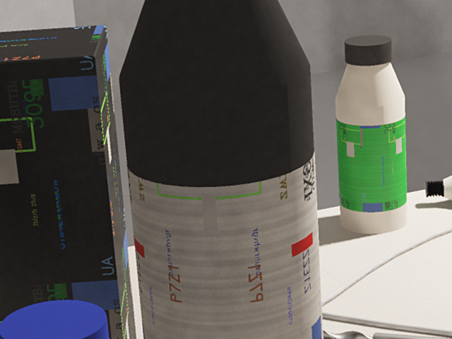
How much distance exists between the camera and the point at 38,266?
60.6cm

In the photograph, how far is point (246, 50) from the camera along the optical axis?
47.6 cm

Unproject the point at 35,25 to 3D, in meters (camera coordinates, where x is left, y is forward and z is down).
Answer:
(0.357, 2.399, -0.271)

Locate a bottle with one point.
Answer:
[371, 139]

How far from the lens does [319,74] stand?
403.9cm

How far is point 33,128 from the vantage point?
23.02 inches

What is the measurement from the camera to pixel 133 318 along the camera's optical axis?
0.685 m

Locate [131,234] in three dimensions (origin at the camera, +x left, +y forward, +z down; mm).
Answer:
(208, 2808, 143)

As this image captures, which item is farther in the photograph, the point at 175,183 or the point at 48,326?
the point at 175,183

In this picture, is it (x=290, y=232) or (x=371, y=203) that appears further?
(x=371, y=203)

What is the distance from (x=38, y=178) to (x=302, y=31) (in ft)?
11.312

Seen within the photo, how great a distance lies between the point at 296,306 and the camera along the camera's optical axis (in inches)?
20.10

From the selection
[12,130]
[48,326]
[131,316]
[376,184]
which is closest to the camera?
[48,326]

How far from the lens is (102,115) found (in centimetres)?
58.9

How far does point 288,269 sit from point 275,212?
2.6 centimetres

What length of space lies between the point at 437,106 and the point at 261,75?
3.189 m

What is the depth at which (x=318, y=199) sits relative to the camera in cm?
294.3

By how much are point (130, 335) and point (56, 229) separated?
0.086m
